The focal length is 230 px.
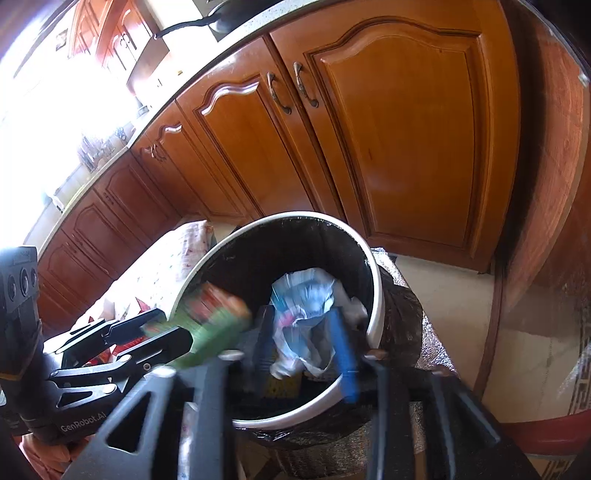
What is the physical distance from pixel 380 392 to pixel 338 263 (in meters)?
0.173

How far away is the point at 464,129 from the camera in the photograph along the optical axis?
289 millimetres

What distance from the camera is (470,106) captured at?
0.247m

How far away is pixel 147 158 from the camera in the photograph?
106.0cm

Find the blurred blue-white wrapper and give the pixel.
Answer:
(306, 306)

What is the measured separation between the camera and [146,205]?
1.298 m

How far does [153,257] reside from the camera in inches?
14.72

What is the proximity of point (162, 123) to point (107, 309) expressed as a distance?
0.798 m

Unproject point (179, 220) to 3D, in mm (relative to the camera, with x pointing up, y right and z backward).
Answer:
(247, -905, -1526)

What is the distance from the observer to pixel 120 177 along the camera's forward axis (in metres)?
1.105

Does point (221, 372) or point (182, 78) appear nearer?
point (221, 372)

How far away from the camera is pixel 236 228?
1.125 m

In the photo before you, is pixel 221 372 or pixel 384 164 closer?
pixel 221 372

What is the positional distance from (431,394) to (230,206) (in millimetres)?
1060

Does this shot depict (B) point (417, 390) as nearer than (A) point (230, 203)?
Yes

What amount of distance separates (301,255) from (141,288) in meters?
0.292

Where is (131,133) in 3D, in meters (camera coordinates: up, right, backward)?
(0.970, -1.364, -1.273)

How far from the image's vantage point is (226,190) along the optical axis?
912 mm
